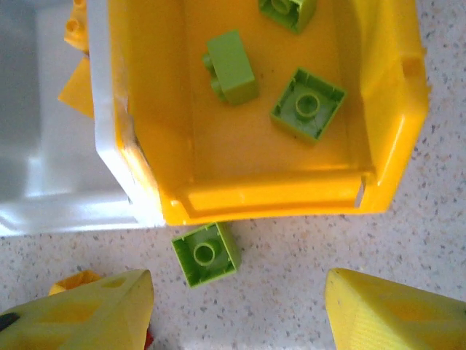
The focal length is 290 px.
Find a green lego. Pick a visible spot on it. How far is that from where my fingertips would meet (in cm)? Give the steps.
Where the fingertips would meet: at (238, 283), depth ≈ 9.3 cm
Green lego: at (207, 253), depth ≈ 17.4 cm
Ahead = object depth - fingertip depth = 17.4 - 9.3 = 8.1 cm
Right of the fingertips ≈ -1.7 cm
Down from the fingertips ≈ 1.1 cm
Straight-line distance = √(ahead² + right² + down²) = √(8.1² + (-1.7)² + 1.1²) = 8.3 cm
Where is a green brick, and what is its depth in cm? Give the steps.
Position in the image: (309, 102)
Edges: (291, 133), (323, 80)
Span in the image = √((323 - 291)² + (133 - 80)²) = 62 px
Physical span ≈ 3.4 cm
Depth = focal length × physical span / span in the image = 290 × 3.4 / 62 = 15.9 cm
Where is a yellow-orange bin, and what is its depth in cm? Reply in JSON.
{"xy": [223, 164], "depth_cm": 18.8}
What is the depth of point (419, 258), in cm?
16.9
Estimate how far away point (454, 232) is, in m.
0.166
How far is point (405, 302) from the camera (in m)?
0.070
